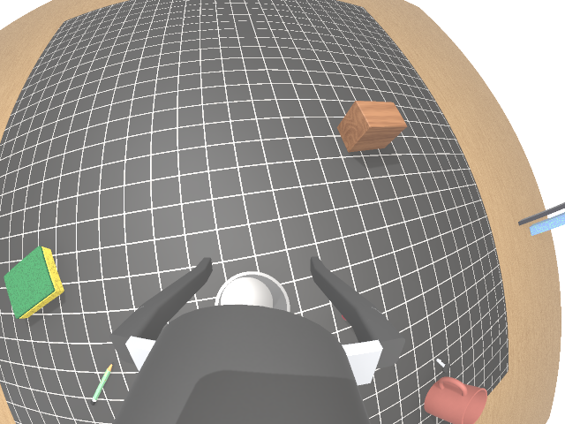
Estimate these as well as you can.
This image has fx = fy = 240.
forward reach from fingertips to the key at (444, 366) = 7.3 centimeters.
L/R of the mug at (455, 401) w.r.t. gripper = Right.
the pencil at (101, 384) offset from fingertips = Left: 23.7 centimeters / down: 20.4 centimeters / back: 0.5 centimeters.
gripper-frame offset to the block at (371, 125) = Right: 15.9 centimeters / up: 12.9 centimeters / forward: 19.0 centimeters.
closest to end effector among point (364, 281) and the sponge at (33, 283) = Point (364, 281).
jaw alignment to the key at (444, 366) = Right: 33.1 centimeters / down: 28.5 centimeters.
